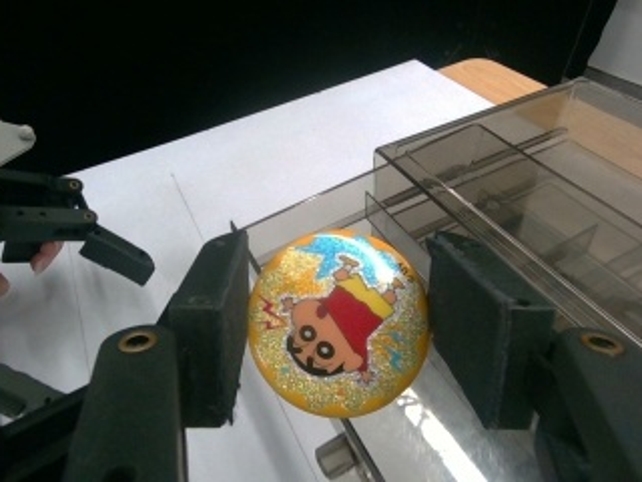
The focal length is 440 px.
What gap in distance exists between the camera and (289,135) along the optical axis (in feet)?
1.318

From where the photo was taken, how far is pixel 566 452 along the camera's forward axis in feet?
0.219

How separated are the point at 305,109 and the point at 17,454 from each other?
40.7cm

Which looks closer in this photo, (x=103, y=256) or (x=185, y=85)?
(x=103, y=256)

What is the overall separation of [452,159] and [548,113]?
7.0 centimetres

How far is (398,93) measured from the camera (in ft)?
1.441

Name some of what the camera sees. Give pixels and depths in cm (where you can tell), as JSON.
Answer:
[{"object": "box", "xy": [578, 181]}, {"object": "round orange glitter badge", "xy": [338, 322], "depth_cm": 8.5}]

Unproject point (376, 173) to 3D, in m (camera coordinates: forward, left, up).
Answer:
(0.203, -0.025, 0.031)

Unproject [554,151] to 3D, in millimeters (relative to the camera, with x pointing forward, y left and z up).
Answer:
(254, -133, 51)

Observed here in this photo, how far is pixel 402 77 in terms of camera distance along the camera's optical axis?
1.509ft

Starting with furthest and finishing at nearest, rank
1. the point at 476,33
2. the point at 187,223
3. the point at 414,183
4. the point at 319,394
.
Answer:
the point at 476,33
the point at 187,223
the point at 414,183
the point at 319,394

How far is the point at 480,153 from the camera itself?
218 millimetres

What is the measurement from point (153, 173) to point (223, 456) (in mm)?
253

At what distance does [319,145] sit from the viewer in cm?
38.7

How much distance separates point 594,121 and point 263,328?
23.5 centimetres

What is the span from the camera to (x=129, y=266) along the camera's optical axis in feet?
0.790

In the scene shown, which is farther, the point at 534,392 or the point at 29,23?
the point at 29,23

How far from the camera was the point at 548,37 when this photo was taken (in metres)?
1.162
